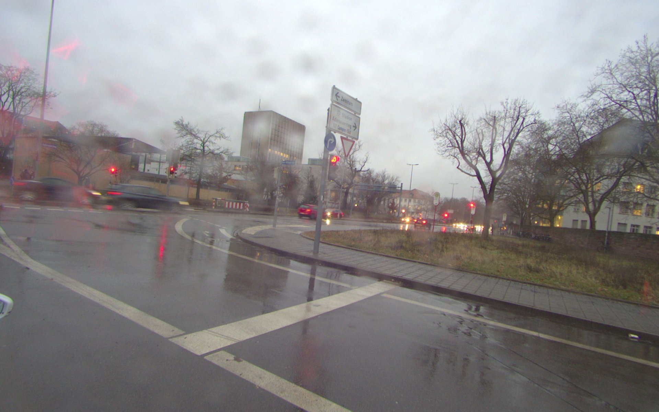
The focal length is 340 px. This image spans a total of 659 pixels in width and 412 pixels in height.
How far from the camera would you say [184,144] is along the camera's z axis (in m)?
53.4

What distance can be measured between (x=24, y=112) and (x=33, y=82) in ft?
10.8

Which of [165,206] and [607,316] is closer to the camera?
[607,316]

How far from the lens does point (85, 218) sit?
42.8 ft

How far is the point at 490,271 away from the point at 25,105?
15.0 meters

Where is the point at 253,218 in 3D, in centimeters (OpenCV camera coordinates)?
(-726, 27, 3167)

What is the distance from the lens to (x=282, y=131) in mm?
10847

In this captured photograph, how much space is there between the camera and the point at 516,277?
1003cm

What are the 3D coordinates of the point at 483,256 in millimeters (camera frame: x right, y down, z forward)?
(5611, 1451, 12443)

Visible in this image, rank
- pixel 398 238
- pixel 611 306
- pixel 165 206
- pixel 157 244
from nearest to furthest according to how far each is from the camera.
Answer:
pixel 611 306 < pixel 157 244 < pixel 398 238 < pixel 165 206

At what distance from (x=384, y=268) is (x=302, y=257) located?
254 centimetres

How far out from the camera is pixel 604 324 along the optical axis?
651 centimetres

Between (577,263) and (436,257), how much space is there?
6.41m

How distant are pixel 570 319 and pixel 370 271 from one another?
443 centimetres

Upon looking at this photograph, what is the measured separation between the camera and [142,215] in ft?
53.2

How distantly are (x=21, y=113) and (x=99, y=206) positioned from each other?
7.04m

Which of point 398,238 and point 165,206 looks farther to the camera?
point 165,206

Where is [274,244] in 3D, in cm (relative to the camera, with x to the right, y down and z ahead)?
(-205, 102, 1219)

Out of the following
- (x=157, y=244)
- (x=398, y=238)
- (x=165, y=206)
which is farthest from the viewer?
(x=165, y=206)

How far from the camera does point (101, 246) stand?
8235mm

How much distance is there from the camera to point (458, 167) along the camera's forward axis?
27.2 m

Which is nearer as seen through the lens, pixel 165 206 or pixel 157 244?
pixel 157 244

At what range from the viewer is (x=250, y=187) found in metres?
77.7
